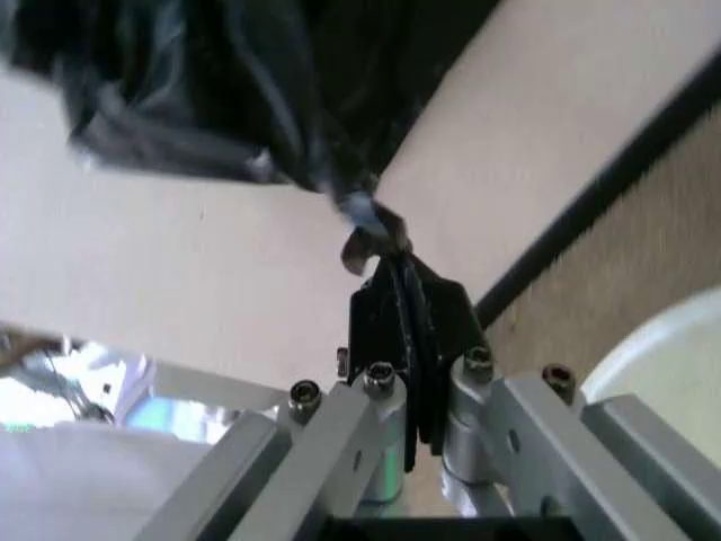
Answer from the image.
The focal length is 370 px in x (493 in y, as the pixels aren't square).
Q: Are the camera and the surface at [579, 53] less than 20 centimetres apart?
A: No
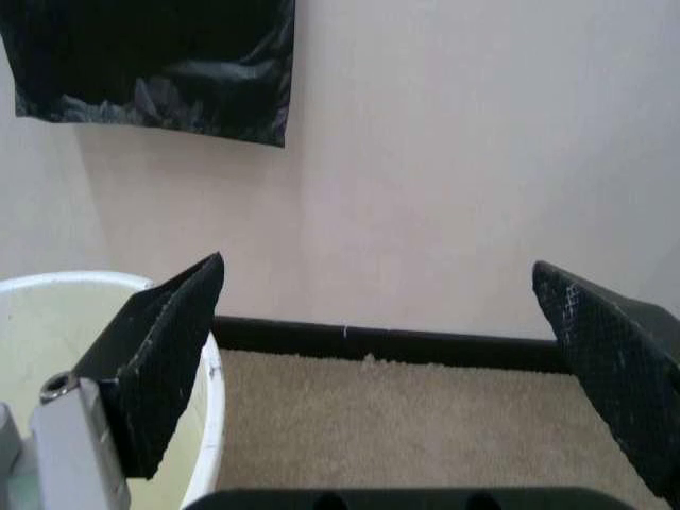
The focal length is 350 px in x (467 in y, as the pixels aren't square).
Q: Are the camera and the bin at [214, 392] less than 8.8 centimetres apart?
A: No
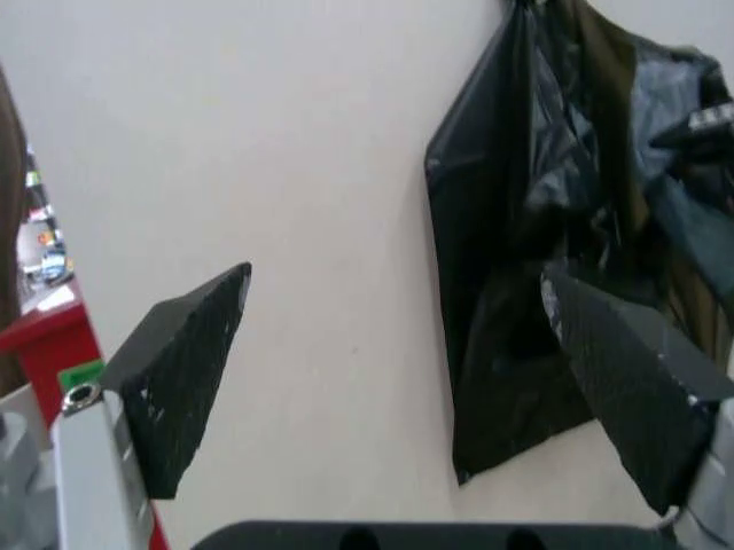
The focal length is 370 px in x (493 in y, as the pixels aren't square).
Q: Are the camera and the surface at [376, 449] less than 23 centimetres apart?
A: No
